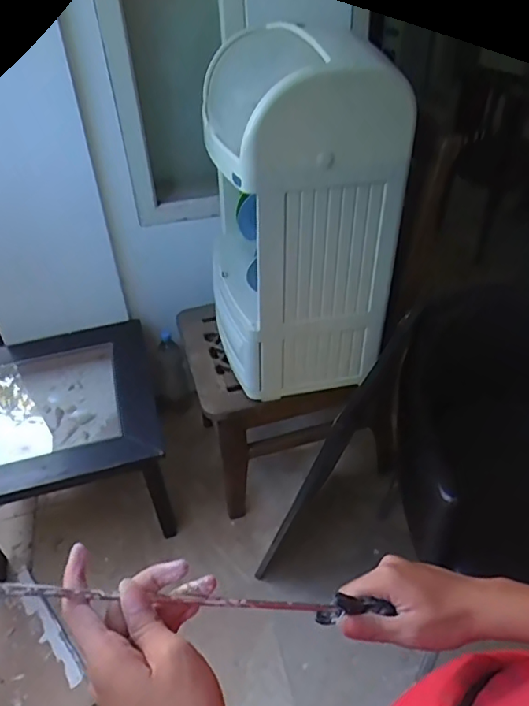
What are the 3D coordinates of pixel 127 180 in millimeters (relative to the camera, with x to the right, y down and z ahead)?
(-362, -454, 1439)

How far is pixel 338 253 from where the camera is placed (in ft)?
3.616

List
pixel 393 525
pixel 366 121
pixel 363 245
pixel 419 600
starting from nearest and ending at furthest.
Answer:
pixel 419 600 → pixel 366 121 → pixel 363 245 → pixel 393 525

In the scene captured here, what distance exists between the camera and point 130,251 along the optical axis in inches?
61.03

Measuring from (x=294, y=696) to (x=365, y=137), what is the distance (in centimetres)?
116.6

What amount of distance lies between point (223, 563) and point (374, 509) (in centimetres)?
46.1

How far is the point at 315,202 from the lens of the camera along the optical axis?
101.8 centimetres

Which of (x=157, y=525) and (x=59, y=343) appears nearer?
(x=157, y=525)

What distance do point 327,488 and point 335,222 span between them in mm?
851

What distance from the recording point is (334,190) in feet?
3.306

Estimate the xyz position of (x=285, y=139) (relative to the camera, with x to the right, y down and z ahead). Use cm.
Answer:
(3.5, -36.0, 92.0)

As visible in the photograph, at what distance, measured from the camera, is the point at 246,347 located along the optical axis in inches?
48.09

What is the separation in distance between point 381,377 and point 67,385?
88.9 cm

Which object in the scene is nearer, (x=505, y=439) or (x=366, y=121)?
(x=366, y=121)

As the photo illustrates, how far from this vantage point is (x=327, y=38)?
0.908 m

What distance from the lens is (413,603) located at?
1.394 feet

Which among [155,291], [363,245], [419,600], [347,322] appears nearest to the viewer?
[419,600]

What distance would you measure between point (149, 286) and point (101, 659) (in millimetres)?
1414

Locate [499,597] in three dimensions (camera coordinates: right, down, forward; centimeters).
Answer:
(18.1, 18.8, 42.0)

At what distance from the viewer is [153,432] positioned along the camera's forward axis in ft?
4.287

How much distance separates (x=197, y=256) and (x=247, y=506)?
0.733 m

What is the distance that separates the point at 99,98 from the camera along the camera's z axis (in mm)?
1289
